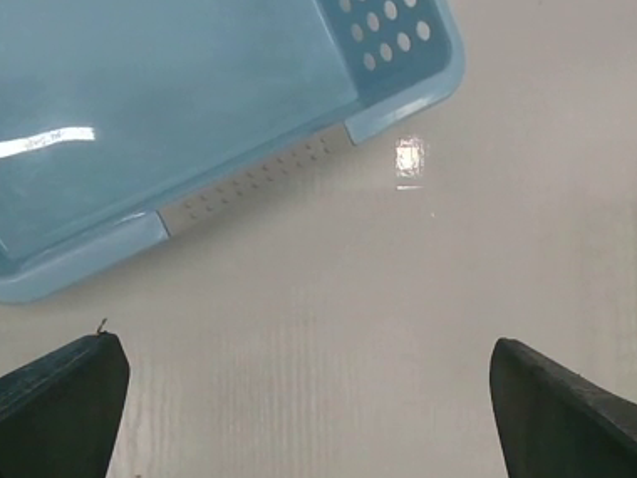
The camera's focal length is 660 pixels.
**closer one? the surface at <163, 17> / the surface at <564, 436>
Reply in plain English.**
The surface at <564, 436> is closer.

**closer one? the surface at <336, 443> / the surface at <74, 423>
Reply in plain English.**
The surface at <74, 423> is closer.

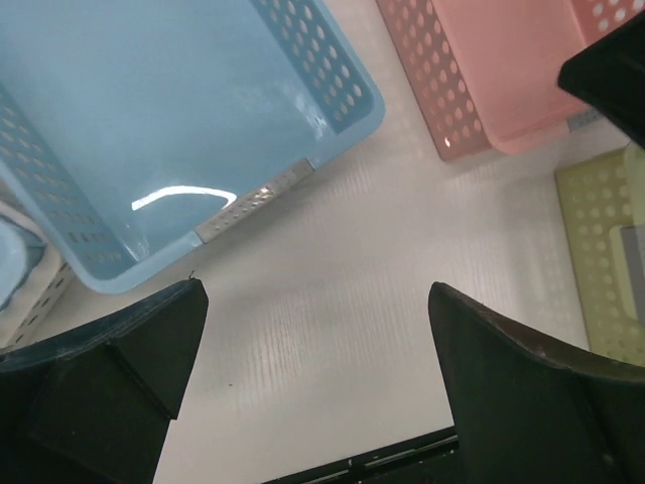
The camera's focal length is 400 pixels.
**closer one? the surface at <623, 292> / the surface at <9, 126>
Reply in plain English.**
The surface at <9, 126> is closer.

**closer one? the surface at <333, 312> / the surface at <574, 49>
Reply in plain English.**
The surface at <333, 312> is closer.

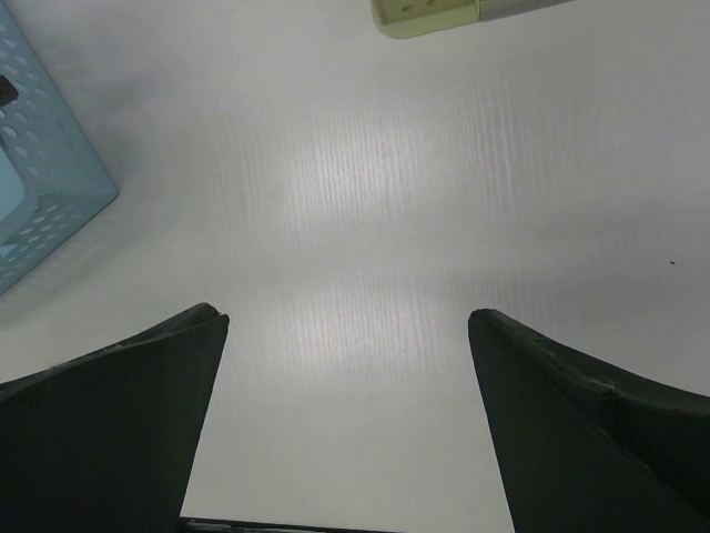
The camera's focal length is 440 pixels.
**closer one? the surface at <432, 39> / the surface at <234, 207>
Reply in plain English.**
The surface at <432, 39> is closer.

